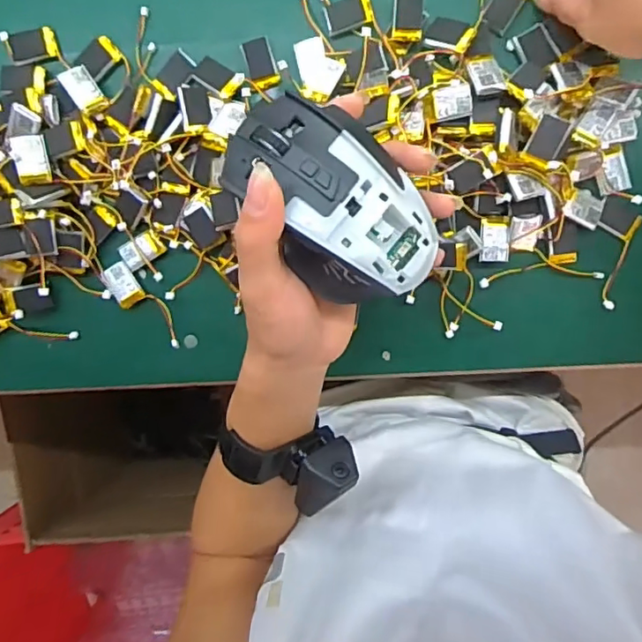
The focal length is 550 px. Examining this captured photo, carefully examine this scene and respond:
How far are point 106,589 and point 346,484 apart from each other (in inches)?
47.29

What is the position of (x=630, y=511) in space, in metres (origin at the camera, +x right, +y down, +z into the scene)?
(0.711, 0.437, 1.273)

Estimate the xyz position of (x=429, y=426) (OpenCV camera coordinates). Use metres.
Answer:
(0.096, 0.093, 0.490)

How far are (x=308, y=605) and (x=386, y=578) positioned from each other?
5.7cm

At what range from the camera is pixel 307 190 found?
0.257m

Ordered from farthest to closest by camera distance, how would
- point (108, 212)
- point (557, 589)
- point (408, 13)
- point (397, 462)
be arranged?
point (397, 462) → point (108, 212) → point (408, 13) → point (557, 589)

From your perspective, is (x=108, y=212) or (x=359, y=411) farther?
(x=359, y=411)

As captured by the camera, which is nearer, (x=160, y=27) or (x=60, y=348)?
(x=160, y=27)

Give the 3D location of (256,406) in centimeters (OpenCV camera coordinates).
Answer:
(-4.0, 5.3, 34.2)

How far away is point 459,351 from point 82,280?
29.1 centimetres

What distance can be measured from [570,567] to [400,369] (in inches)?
6.59

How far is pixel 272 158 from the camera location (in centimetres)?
26.3

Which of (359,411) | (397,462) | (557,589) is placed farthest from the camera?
(359,411)

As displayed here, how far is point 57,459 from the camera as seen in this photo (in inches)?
31.89

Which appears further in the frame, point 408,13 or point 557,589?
point 408,13

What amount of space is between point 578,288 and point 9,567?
3.767 ft

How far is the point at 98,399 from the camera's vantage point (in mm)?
797

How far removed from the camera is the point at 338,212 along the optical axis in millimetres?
258

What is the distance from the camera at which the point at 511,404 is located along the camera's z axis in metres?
0.520

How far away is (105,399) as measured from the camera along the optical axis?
0.807 meters

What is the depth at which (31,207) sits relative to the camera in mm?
391

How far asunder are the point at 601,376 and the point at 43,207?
1.136 metres

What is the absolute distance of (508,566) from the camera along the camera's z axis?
343 mm
